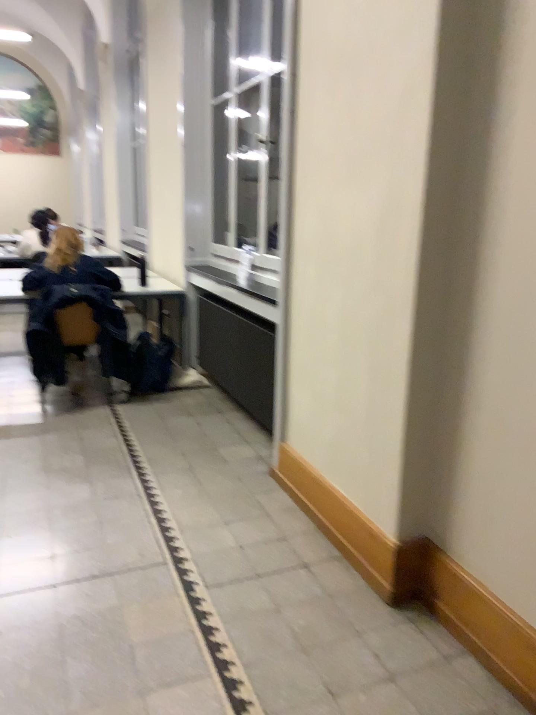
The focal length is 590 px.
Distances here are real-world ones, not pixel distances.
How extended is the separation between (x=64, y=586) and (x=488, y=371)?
1613 millimetres

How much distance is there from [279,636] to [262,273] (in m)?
1.94

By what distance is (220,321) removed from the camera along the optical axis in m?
3.76

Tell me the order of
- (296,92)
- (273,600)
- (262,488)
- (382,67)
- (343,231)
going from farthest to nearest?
(262,488) > (296,92) > (343,231) > (273,600) > (382,67)

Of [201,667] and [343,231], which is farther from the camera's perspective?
[343,231]

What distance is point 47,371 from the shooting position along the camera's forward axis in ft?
12.7

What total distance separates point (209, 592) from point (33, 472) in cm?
136

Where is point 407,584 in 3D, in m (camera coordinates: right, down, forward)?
(0.50, 0.83, 2.09)

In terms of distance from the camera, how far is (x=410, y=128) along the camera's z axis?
181 cm

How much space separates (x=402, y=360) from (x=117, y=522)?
4.62ft

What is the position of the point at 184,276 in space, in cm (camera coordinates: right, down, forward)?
(-63, -55, 448)

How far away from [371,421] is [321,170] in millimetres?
1014

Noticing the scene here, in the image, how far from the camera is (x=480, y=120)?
170 centimetres

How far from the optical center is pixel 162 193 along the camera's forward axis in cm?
479

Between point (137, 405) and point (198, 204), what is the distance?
5.04 ft

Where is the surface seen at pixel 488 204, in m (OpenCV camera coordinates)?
(0.63, -0.42, 1.69)

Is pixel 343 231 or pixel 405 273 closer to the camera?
pixel 405 273

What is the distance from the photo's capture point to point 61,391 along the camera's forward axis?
3.94 m

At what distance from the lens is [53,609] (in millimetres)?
1982

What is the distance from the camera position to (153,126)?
15.7ft

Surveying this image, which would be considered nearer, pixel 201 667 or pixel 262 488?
pixel 201 667

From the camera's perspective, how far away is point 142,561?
7.40 ft

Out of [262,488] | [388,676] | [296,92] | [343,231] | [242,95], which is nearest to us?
[388,676]
